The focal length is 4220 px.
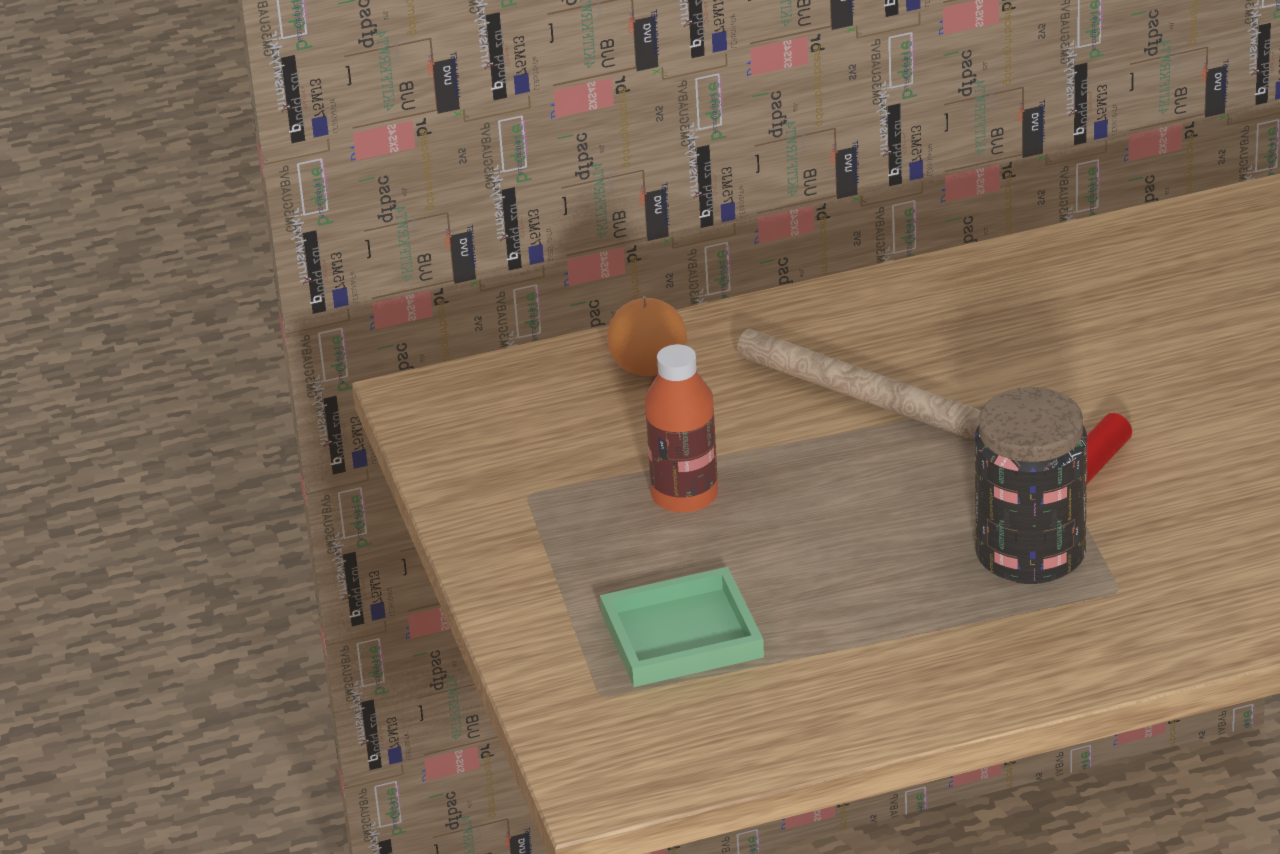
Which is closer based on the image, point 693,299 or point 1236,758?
point 693,299

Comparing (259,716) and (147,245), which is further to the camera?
(147,245)

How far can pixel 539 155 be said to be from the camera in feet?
12.251

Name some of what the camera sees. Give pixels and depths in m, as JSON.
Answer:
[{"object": "jar", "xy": [1030, 485], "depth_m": 3.176}, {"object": "tray", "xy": [681, 626], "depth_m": 3.220}]

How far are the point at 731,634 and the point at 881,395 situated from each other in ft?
0.988

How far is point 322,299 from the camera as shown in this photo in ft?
12.313

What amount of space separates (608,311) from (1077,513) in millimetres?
757

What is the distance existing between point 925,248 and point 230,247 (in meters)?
1.516

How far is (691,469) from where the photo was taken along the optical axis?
130.35 inches

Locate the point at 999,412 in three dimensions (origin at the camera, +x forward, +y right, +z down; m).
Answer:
(3.196, 0.272, -0.011)

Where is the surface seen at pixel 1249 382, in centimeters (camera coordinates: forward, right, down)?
(343.1, 49.5, -3.6)

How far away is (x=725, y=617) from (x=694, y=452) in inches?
5.86

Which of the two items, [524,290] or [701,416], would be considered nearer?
[701,416]

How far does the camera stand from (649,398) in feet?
10.803

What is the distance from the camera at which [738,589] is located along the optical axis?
322.7 centimetres

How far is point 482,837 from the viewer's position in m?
4.183

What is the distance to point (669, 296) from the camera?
3.867 m

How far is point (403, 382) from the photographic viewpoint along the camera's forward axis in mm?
3494
